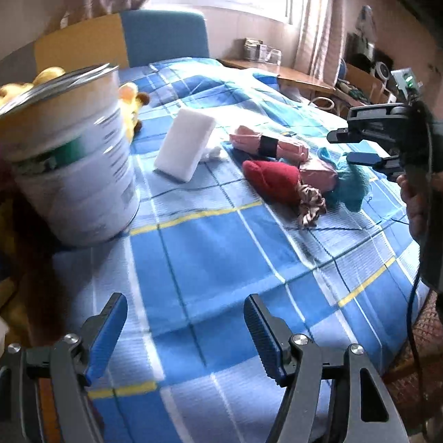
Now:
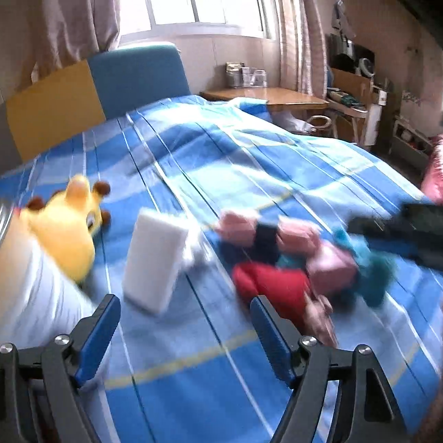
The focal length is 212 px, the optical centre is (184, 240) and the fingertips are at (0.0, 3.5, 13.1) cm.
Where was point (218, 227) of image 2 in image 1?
[233, 134]
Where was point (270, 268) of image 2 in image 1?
[272, 162]
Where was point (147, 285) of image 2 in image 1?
[178, 158]
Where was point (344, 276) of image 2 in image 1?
[327, 178]
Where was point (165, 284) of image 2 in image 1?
[194, 156]
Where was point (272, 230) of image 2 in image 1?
[274, 141]
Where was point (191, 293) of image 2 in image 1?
[208, 174]
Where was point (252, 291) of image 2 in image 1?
[258, 172]
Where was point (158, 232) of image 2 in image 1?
[194, 118]
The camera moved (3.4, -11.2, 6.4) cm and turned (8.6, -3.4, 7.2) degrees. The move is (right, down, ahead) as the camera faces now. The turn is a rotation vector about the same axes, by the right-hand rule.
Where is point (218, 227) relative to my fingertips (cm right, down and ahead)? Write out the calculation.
Match in image 1: (233, 134)
Lens distortion: too large to triangulate
Estimated depth: about 24.6 cm
Right of the camera = (x - centre x) * depth / focal length = (218 - 184) * 24.6 / 212 = 3.9 cm
Down from the camera = (y - centre y) * depth / focal length = (227 - 240) * 24.6 / 212 = -1.5 cm
Offset = (right, down, depth) - fingertips = (3.9, -1.5, 24.6) - (0.0, 3.5, 13.1) = (3.9, -5.0, 11.5) cm
Between the fingers? no
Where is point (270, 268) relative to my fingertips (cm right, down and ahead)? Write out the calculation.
Match in image 1: (272, 162)
Lens distortion: too large to triangulate
Estimated depth: about 20.5 cm
Right of the camera: about 8.8 cm
Down from the camera: about 2.9 cm
Offset = (right, down, depth) - fingertips = (8.8, 2.9, 20.5) - (0.0, 3.5, 13.1) = (8.8, -0.6, 7.4) cm
Between the fingers? no
